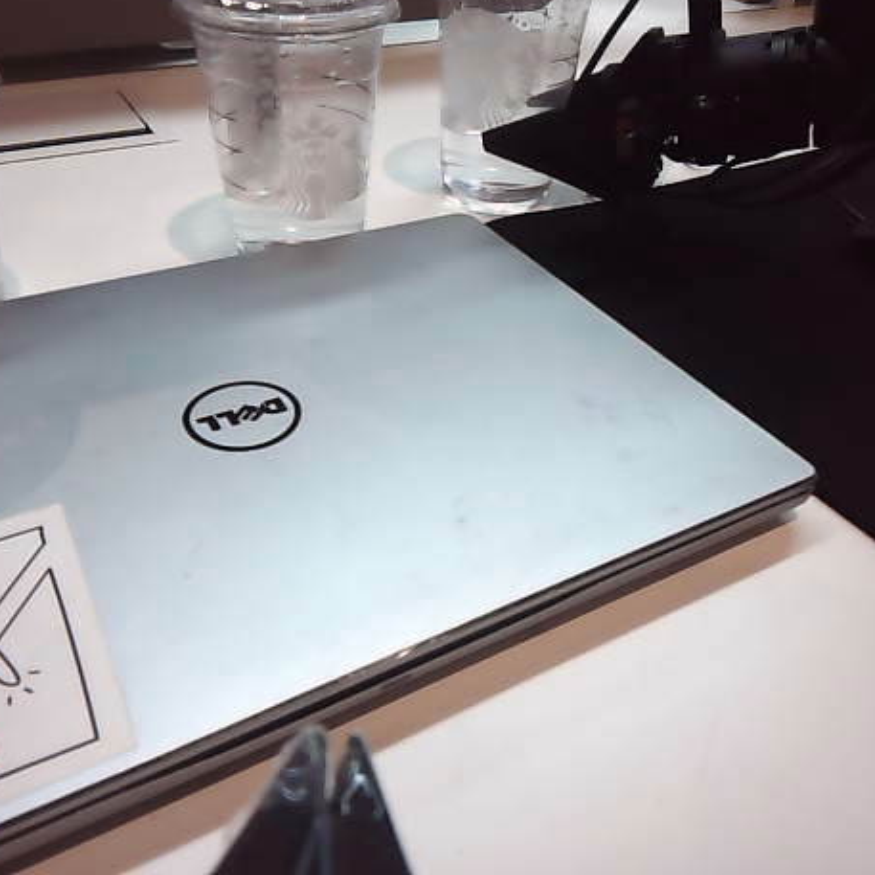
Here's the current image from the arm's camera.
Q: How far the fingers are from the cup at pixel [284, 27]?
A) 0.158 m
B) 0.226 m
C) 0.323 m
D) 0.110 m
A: C
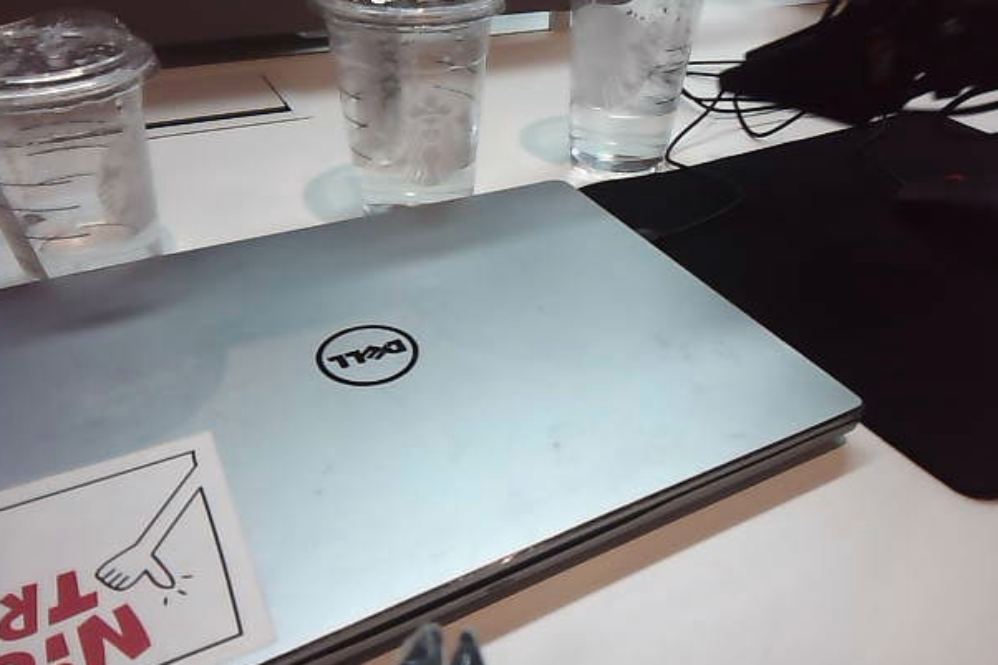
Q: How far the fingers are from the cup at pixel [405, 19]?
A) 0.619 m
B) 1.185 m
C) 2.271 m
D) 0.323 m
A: D
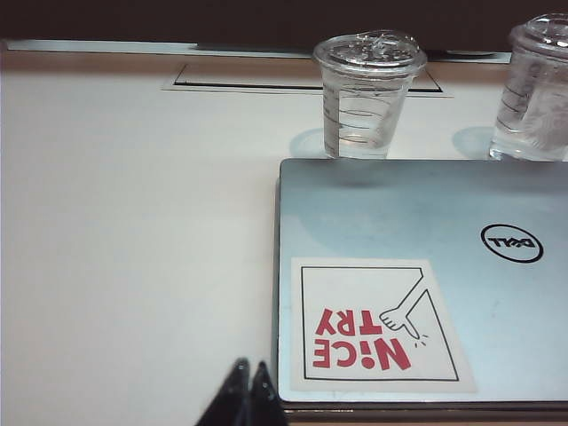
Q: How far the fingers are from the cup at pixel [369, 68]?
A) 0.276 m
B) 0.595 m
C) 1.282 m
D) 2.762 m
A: A
